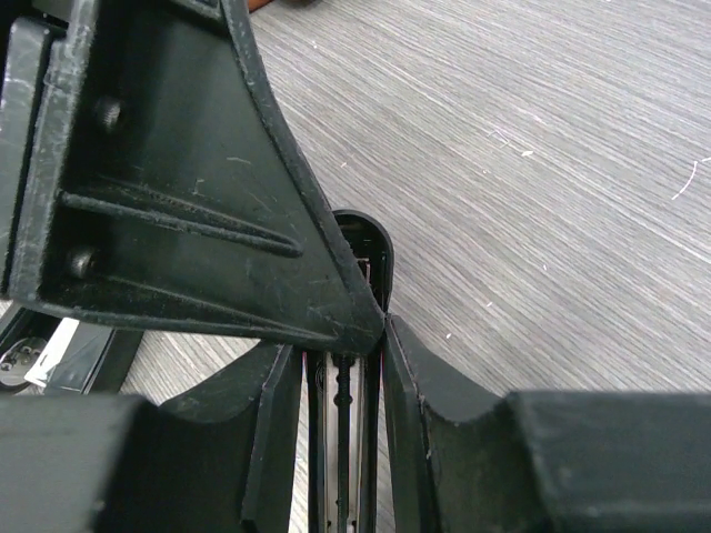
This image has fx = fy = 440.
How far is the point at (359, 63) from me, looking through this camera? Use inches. 13 inches.
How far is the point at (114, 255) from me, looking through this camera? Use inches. 4 inches.
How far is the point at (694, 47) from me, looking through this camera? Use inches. 11 inches.
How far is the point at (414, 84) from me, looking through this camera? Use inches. 12 inches.
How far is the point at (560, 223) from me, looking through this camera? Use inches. 9 inches.
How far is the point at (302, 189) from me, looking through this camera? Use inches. 4 inches.
